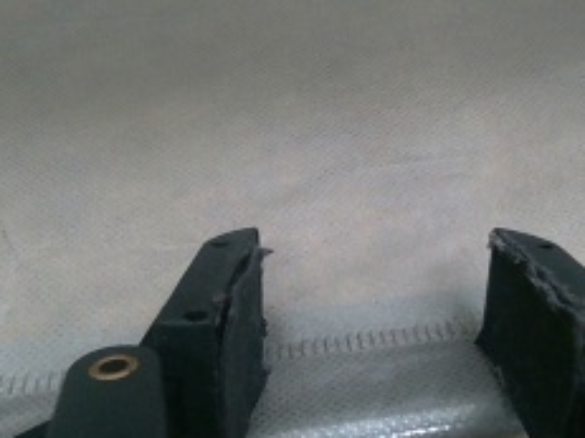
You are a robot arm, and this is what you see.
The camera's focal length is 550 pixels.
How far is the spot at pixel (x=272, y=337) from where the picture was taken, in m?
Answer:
about 0.103 m
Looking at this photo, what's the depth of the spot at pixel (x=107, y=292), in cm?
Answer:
about 11.6 cm
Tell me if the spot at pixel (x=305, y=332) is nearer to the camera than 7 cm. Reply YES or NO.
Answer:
NO
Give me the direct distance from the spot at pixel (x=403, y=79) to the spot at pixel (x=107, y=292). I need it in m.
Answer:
about 0.092 m
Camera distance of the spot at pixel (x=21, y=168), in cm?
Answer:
about 13.5 cm
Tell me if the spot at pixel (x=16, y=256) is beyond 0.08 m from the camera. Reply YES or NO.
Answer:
YES
